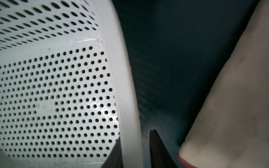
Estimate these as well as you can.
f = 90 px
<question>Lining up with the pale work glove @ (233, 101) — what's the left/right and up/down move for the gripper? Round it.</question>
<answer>Right by 11 cm, up by 2 cm.</answer>
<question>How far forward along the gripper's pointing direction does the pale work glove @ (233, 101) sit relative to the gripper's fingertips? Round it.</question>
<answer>Approx. 3 cm.</answer>
